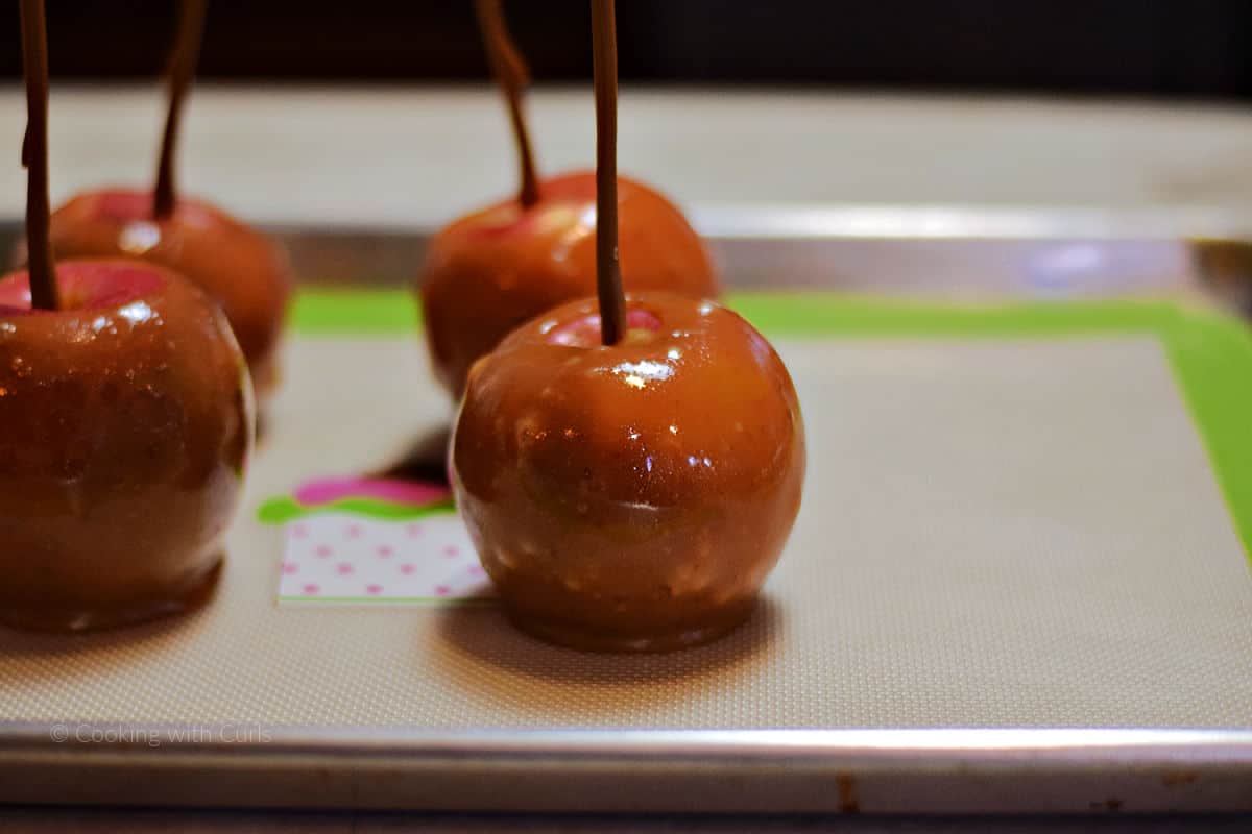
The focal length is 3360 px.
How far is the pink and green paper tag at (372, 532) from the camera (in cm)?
71.6
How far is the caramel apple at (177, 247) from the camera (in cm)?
74.7
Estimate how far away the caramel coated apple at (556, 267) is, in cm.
72.8
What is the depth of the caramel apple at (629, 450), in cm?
65.6
